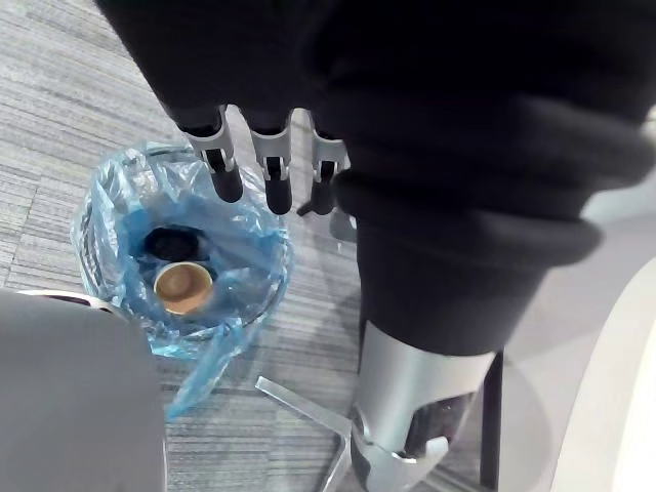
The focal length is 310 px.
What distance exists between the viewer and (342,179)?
0.06 metres

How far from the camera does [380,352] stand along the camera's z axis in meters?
0.07

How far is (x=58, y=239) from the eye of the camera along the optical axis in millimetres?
480

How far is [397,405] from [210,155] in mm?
134

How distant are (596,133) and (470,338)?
0.122 feet

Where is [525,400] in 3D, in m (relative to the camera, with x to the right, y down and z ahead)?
(0.522, 0.395, 0.850)

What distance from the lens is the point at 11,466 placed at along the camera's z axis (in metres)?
0.08

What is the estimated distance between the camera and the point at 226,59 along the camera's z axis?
6.6cm

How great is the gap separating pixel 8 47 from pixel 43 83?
76 mm

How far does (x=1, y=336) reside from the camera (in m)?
0.09

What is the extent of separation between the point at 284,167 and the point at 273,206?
3.4cm

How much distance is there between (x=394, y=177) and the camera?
54 mm

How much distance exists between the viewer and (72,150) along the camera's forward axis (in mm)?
502

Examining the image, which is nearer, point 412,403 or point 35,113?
point 412,403

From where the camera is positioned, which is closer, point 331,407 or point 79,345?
point 79,345

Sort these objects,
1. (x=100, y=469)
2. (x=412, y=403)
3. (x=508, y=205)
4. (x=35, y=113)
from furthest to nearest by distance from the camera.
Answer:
(x=35, y=113) > (x=100, y=469) > (x=412, y=403) > (x=508, y=205)

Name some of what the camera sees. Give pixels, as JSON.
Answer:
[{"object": "cup", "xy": [182, 287]}]

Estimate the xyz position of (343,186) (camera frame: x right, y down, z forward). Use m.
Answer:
(0.002, -0.014, 0.059)
